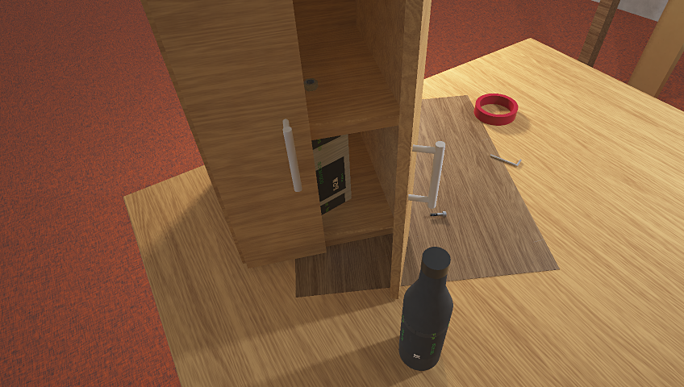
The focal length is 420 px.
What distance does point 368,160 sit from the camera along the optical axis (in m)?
0.885

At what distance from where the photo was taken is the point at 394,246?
576 millimetres

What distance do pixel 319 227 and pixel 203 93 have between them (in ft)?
0.971

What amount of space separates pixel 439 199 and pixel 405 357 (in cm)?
33.0

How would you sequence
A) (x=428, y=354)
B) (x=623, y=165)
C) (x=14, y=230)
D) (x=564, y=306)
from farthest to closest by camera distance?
(x=14, y=230) → (x=623, y=165) → (x=564, y=306) → (x=428, y=354)

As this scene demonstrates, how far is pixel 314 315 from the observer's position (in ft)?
2.180

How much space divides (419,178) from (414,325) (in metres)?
0.404

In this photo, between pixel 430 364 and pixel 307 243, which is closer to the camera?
pixel 430 364

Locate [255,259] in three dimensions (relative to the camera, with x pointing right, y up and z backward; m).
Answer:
(-0.146, -0.111, -0.714)

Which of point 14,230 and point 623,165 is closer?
point 623,165

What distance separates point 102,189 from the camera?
6.221 ft

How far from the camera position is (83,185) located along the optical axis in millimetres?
1925

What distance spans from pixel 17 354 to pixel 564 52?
295.0cm

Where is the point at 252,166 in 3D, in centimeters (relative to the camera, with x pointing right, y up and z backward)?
(-12.0, 3.6, -57.2)

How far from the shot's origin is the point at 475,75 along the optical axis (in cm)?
111.8

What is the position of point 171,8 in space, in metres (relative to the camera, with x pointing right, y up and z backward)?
(-0.166, 0.180, -0.412)

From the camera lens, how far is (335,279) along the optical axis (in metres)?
0.707

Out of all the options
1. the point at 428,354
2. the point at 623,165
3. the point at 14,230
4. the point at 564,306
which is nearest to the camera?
the point at 428,354

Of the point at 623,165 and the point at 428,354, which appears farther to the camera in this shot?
the point at 623,165

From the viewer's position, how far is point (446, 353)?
24.09 inches

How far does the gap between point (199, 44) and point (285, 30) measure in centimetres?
9.1

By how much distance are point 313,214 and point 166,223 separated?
1.081ft

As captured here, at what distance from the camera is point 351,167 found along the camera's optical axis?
872mm
